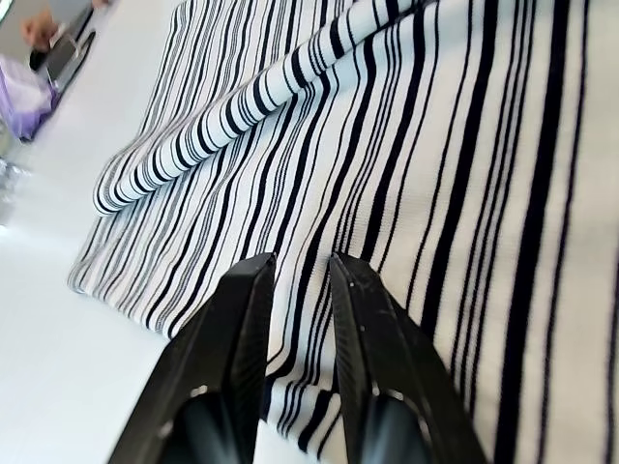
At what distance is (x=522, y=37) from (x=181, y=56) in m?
0.270

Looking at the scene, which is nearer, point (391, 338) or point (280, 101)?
point (391, 338)

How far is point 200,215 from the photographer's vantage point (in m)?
0.168

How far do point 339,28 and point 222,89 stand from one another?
0.106 meters

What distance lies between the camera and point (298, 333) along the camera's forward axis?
10.5cm

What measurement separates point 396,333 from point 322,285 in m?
0.048

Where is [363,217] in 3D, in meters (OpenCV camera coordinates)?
(0.019, -0.012, 0.109)

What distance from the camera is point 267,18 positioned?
19.2 cm

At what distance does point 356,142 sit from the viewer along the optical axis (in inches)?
4.71

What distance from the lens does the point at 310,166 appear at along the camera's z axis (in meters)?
0.131

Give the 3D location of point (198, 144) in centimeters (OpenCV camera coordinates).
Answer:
(-6.7, -6.2, 17.5)

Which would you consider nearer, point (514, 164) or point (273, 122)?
point (514, 164)

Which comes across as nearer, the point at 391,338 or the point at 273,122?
the point at 391,338

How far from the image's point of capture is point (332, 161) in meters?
0.125

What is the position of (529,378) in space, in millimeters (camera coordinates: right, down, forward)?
(52, 31, 70)

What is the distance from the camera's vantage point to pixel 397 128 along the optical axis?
11.0cm

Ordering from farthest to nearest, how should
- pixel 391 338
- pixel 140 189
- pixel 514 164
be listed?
pixel 140 189 → pixel 514 164 → pixel 391 338

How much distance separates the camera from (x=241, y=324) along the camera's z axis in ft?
0.206

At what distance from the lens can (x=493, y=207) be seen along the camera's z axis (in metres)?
0.085

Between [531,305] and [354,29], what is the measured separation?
4.77 inches

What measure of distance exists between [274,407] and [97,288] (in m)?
0.177

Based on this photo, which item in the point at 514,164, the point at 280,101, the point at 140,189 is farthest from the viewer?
the point at 140,189

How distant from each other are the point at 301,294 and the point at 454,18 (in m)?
0.113
